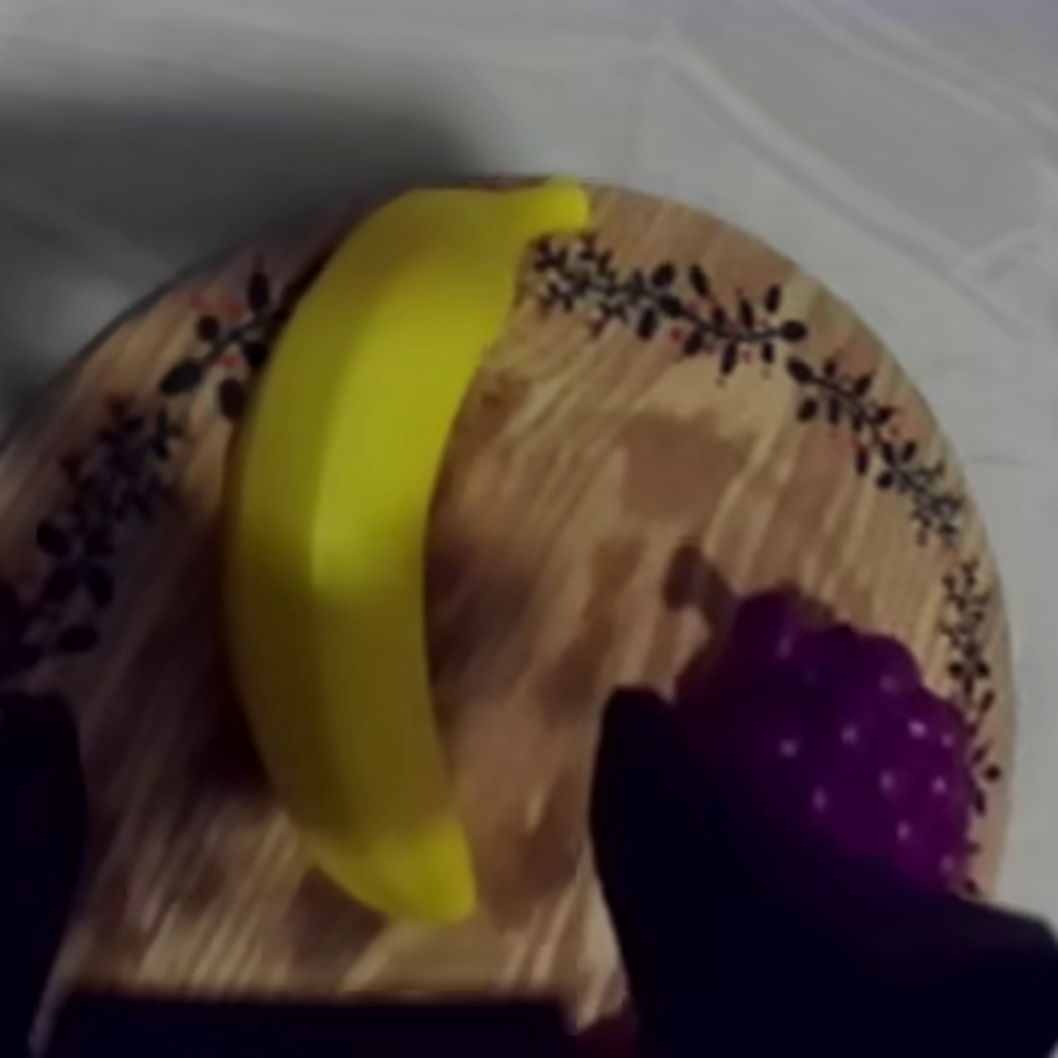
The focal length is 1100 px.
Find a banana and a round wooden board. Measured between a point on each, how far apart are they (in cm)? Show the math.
Banana: pixel (400, 313), depth ≈ 17.6 cm
Round wooden board: pixel (696, 460), depth ≈ 23.9 cm
Difference across the image ≈ 7.0 cm
Depth difference = 23.9 - 17.6 = 6.3 cm
Straight-line distance = √(difference across the image² + depth difference²) = √(7.0² + 6.3²) = 9.4 cm
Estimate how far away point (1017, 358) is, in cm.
29.1
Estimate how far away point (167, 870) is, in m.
0.199
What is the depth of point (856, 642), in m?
0.214
